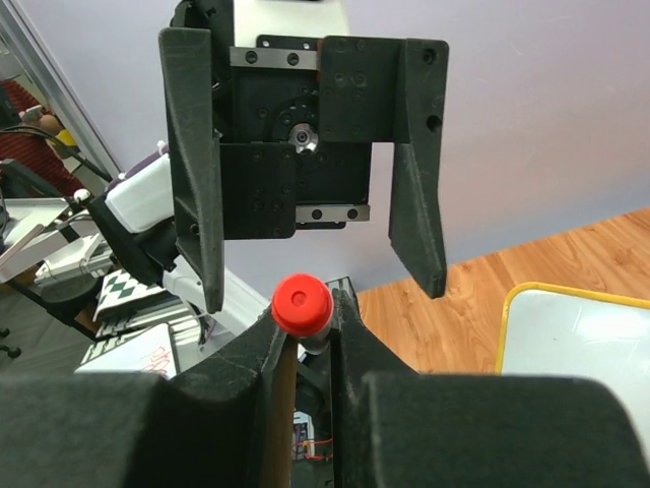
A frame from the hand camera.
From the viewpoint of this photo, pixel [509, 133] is 28.4 in away.
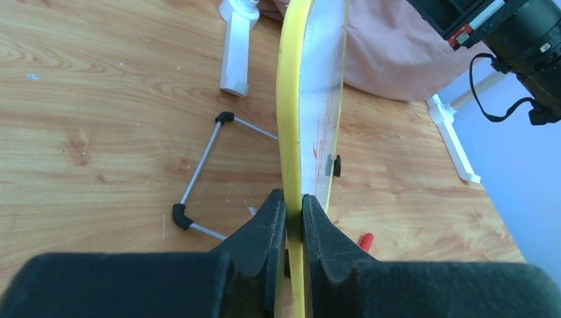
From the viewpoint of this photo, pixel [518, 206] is 29.2 in away.
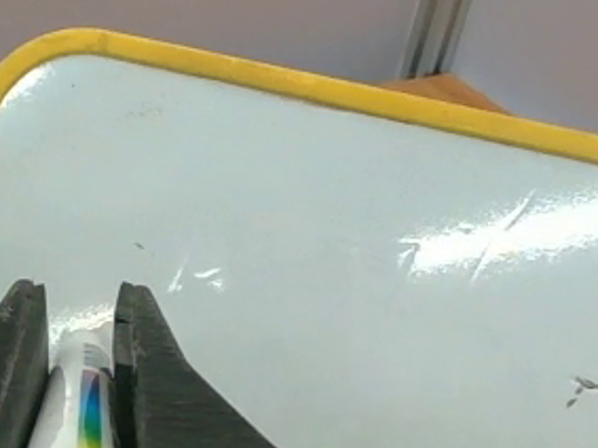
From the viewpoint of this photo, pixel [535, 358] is 7.6 in away.
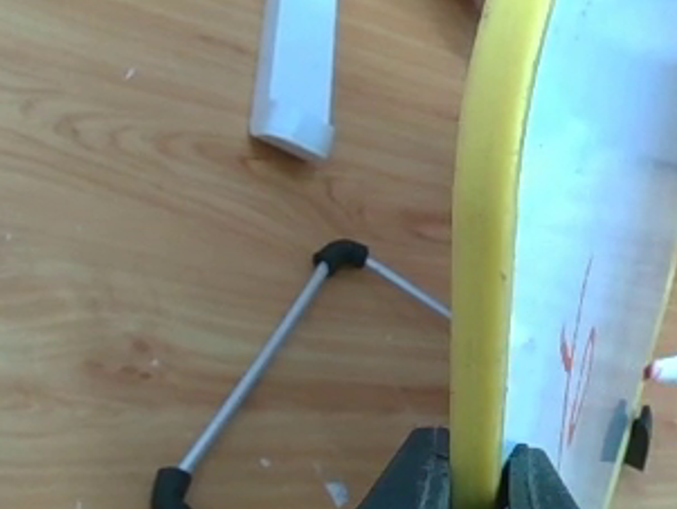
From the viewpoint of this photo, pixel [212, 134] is 16.7 in away.
